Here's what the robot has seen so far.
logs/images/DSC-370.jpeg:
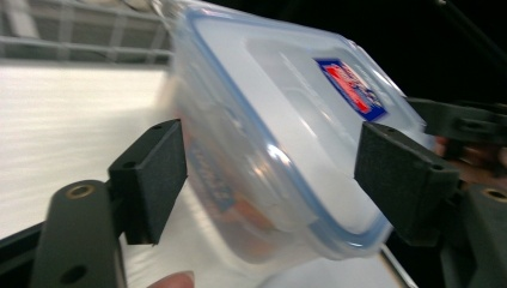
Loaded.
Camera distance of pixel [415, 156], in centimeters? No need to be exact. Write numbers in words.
Eight centimetres.
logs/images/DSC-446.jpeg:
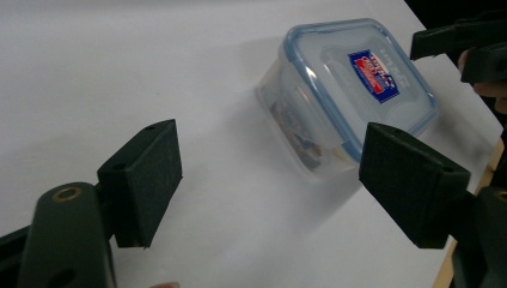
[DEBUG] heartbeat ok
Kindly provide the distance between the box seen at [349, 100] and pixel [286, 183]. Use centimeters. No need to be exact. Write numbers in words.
Six centimetres.
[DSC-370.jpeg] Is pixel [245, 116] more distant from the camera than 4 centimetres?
Yes.
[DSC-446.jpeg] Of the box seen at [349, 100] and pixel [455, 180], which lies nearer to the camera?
Pixel [455, 180].
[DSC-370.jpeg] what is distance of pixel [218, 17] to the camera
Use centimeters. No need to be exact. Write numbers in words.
Thirteen centimetres.
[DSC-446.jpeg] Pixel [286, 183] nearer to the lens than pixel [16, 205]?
No.
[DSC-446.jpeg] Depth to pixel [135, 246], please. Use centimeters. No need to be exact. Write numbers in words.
Eight centimetres.
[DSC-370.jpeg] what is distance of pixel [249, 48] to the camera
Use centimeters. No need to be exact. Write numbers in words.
Thirteen centimetres.
